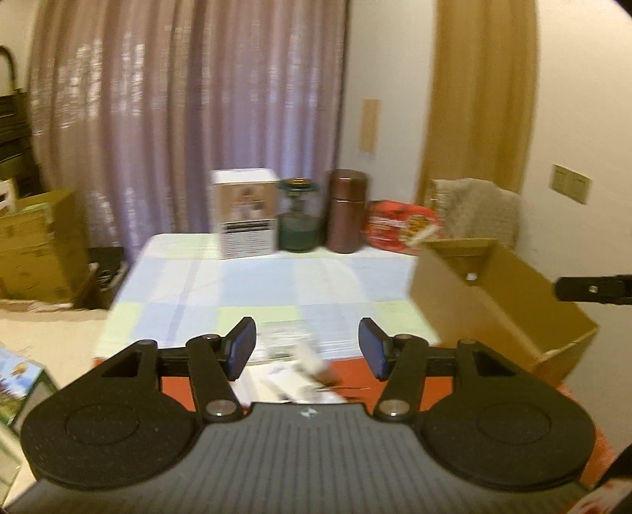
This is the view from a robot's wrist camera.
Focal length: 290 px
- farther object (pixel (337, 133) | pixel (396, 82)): Pixel (337, 133)
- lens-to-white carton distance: 63.4 centimetres
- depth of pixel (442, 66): 65.9 centimetres
